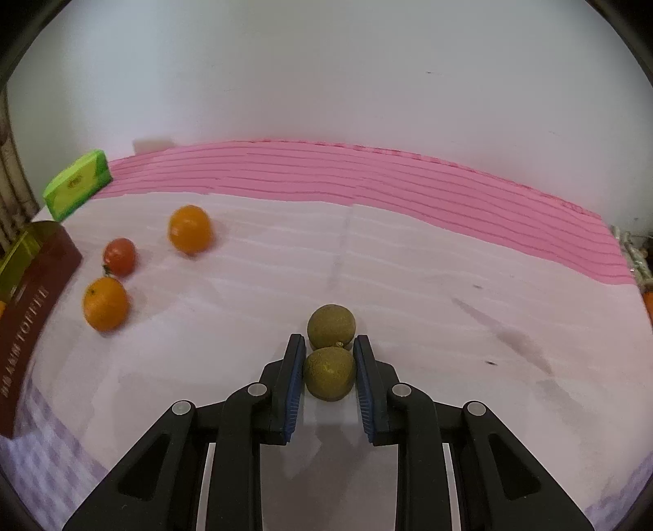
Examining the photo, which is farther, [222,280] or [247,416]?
[222,280]

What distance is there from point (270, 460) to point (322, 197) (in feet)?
0.66

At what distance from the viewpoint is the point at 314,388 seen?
104 millimetres

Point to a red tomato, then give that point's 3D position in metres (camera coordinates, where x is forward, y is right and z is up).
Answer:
(119, 255), at (0.141, -0.158, 0.016)

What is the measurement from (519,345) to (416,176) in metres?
0.20

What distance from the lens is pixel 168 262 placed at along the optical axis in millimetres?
165

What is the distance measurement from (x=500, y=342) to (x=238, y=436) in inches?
6.08

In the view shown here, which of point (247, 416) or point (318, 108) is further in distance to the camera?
point (318, 108)

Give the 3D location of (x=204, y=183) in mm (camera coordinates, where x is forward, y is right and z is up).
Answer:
(239, -137, 104)

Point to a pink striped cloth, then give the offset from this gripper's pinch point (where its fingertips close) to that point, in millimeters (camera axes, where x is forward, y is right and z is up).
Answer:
(408, 253), offset (47, 57, 54)

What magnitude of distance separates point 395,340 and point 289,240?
0.10 metres

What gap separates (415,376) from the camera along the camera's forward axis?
0.12 m

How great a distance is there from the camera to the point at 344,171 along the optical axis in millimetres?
252

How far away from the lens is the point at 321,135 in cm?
30.4

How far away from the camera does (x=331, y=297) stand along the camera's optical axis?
0.15m

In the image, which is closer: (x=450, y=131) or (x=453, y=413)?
(x=453, y=413)

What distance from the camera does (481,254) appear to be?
0.18 meters

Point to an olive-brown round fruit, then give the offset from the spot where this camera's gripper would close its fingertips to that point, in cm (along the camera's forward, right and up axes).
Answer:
(330, 374), offset (-2.8, 0.0, -0.5)

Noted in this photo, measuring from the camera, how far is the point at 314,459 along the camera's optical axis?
9.2 centimetres

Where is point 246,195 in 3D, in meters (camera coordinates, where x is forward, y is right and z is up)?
(0.221, -0.078, 0.078)
